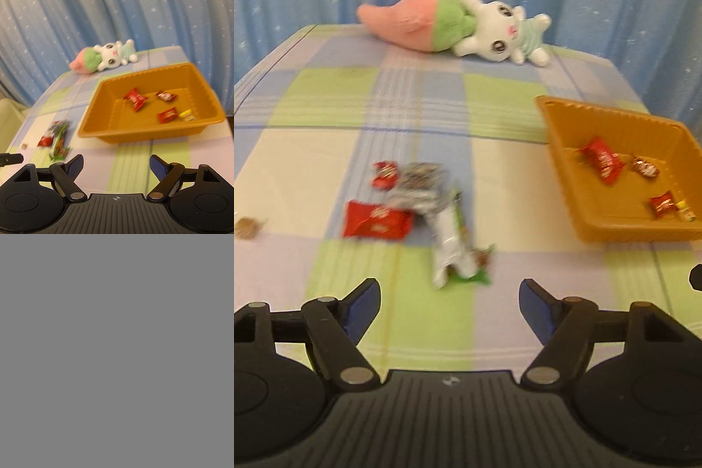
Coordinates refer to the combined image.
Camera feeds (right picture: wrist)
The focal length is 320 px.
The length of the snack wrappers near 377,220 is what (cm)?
6.8cm

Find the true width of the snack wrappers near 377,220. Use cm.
3.3cm

